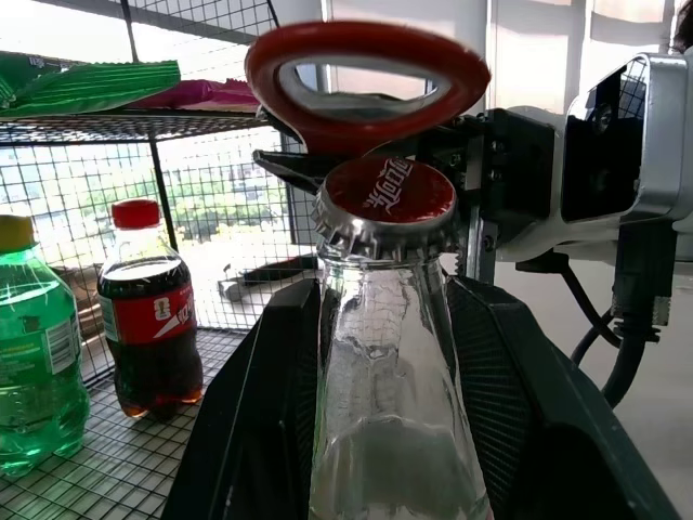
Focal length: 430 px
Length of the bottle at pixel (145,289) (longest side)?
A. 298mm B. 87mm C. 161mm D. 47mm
C
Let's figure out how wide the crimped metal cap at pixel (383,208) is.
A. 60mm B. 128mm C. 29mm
C
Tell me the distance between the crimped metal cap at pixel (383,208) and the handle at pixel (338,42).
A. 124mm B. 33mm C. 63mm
B
